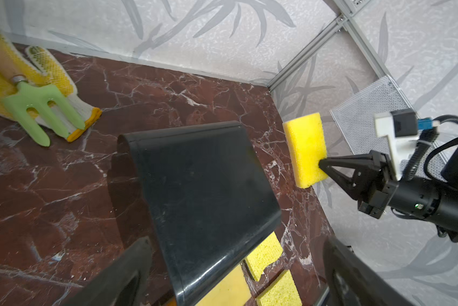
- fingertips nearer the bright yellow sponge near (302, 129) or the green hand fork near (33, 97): the bright yellow sponge
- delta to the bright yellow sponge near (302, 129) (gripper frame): 11.8 cm to the right / 3.7 cm down / 23.3 cm forward
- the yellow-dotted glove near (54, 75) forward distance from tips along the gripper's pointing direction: 28.7 cm
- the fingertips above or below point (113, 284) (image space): above
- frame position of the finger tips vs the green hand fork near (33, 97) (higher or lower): lower
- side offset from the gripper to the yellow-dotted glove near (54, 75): 33.2 cm to the left
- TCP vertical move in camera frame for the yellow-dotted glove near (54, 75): up
